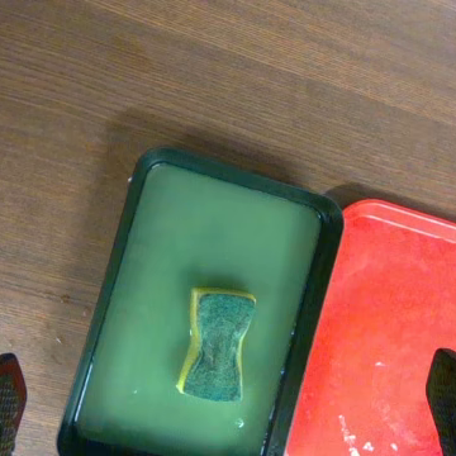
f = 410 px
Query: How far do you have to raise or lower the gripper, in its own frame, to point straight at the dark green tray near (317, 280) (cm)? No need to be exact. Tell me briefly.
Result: You'd move 14 centimetres down.
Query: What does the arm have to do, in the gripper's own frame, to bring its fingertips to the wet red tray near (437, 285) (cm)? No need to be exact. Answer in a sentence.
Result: It's 22 centimetres right, 17 centimetres down and 28 centimetres forward in the gripper's frame.
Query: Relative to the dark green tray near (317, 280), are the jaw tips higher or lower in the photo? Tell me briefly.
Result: The jaw tips are lower in the photo.
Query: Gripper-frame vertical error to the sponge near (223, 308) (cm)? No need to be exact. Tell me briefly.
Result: The gripper should go 15 centimetres down.
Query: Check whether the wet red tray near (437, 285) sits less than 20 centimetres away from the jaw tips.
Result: no
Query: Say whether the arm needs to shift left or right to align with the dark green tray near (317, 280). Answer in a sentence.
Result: Relative to the end effector, the dark green tray near (317, 280) falls on the right.
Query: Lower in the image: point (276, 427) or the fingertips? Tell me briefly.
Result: Point (276, 427) is lower in the image.
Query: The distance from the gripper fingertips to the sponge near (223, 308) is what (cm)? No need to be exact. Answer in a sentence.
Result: The Euclidean distance from the gripper fingertips to the sponge is 26 centimetres.
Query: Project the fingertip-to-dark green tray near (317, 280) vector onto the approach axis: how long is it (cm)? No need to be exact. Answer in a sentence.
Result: The axial distance from the jaws to the dark green tray near (317, 280) is 25 centimetres.
